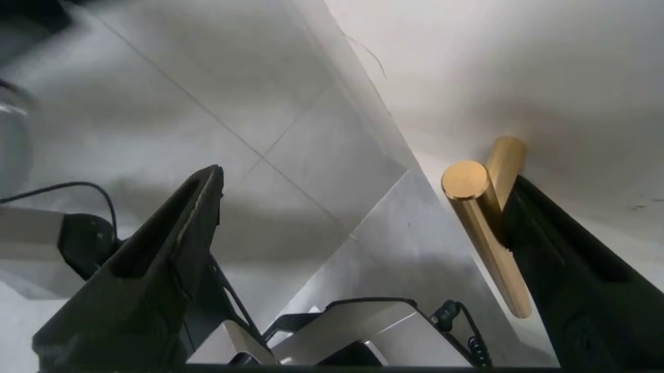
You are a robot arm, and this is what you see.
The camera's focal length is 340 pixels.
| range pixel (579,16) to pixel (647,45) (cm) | 3.6 |
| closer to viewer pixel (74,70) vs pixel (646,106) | pixel (646,106) |
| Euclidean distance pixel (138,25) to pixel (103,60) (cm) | 9.5 |
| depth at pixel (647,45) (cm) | 17.9 |
